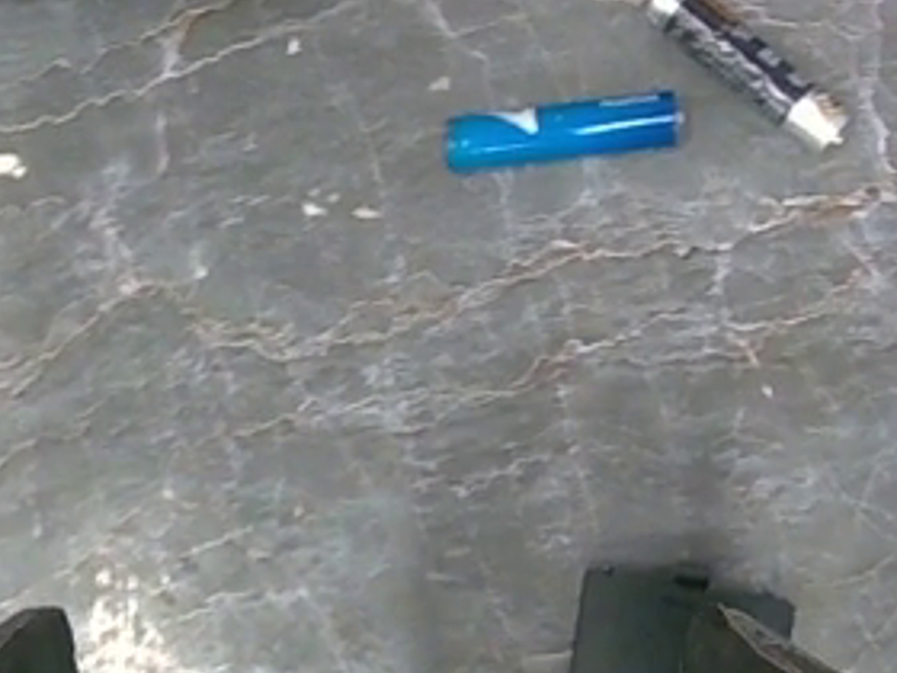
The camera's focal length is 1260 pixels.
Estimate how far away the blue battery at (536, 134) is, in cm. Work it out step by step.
True span: about 4.2 cm
Opposite edges: (448, 146), (680, 116)
Apparent span = sqrt((680 - 448)^2 + (146 - 116)^2) = 234 px
Distance from the camera = focal length * true span / apparent span = 1260 * 4.2 / 234 = 22.6 cm
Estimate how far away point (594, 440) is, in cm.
23.5
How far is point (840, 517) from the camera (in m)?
0.229
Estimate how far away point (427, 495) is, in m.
0.238
